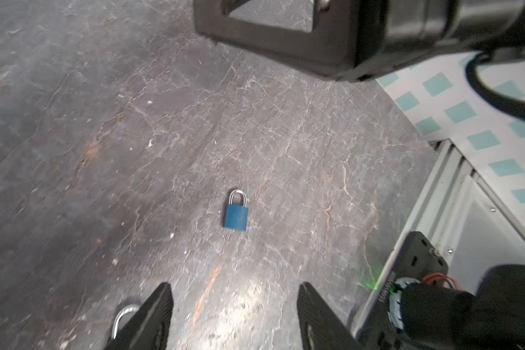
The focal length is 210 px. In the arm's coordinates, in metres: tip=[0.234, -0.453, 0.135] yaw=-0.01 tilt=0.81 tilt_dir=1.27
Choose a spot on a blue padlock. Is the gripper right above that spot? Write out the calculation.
Blue padlock: at (236, 214)
Going straight down, the gripper lands at: (195, 269)
Error right in the image: about 0.039 m
Error up in the image: about 0.051 m
Image right, in the arm's axes = (cos(yaw), sin(yaw)) = (cos(-0.01), sin(-0.01)) = (1.000, -0.010)
Image up, in the arm's axes = (-sin(yaw), cos(yaw)) = (0.010, 1.000)
Move = error right * image right + error up * image up = 0.039 * (1.000, -0.010) + 0.051 * (0.010, 1.000) = (0.040, 0.051) m
Target = tip + move = (0.234, -0.453) + (0.040, 0.051) = (0.274, -0.402) m
Length of the move = sqrt(0.040^2 + 0.051^2) = 0.065 m
Lined up (within 0.02 m)? 0.065 >= 0.02, so no
